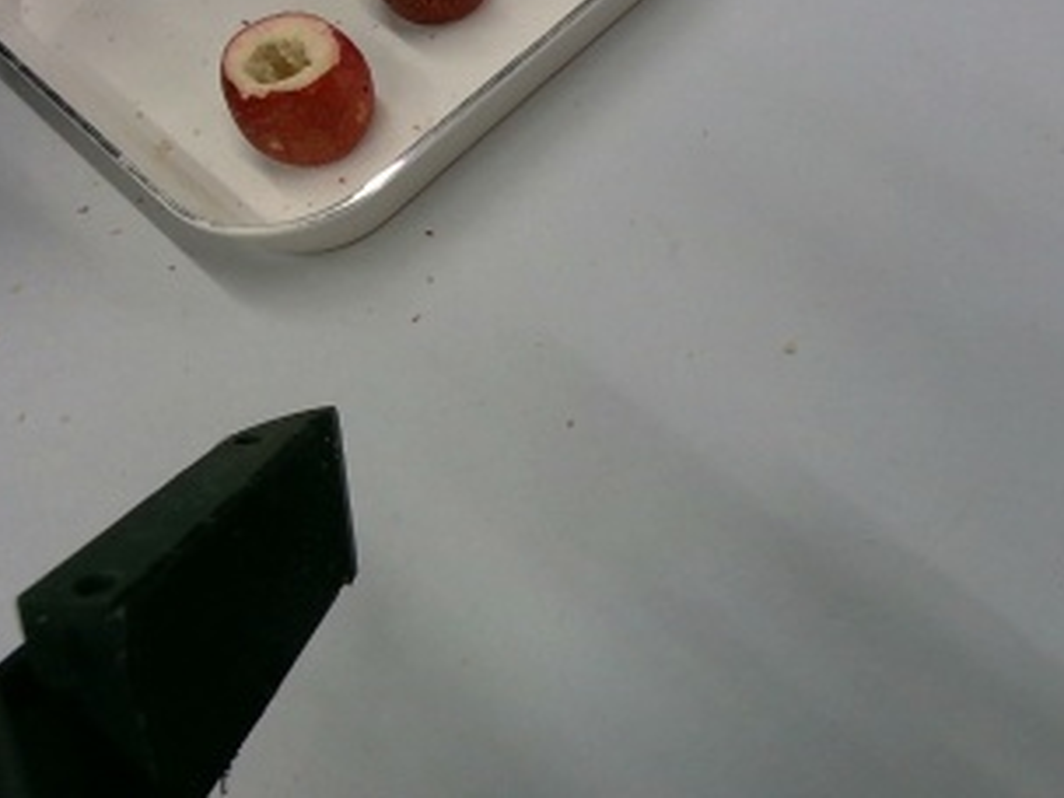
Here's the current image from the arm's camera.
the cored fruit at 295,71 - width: 3.0 centimeters
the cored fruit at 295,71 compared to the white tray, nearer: the cored fruit
